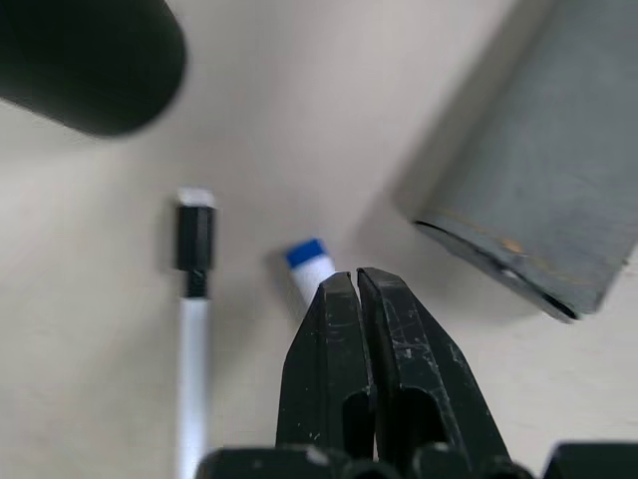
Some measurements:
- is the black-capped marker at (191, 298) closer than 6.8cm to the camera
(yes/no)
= no
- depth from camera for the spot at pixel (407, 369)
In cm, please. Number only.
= 6.4
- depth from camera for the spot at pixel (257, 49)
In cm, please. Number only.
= 16.2
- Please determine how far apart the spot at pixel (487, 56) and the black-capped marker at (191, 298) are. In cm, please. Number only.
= 15.2
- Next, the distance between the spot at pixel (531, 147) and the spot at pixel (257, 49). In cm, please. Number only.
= 11.2
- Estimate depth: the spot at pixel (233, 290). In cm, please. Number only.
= 15.7
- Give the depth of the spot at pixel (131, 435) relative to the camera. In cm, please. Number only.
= 15.9
